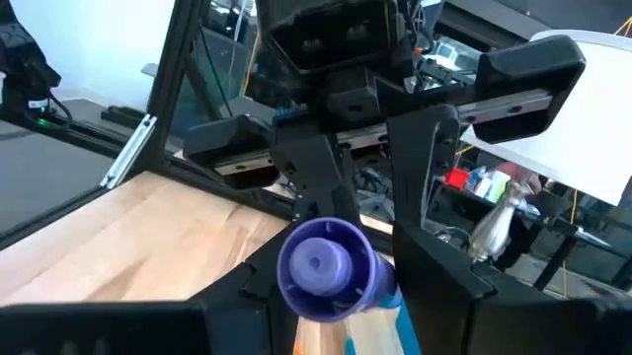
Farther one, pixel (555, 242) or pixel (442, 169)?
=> pixel (555, 242)
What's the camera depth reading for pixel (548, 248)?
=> ~3.617 m
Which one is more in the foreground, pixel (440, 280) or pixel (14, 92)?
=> pixel (440, 280)
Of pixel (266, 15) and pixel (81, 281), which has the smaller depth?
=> pixel (266, 15)
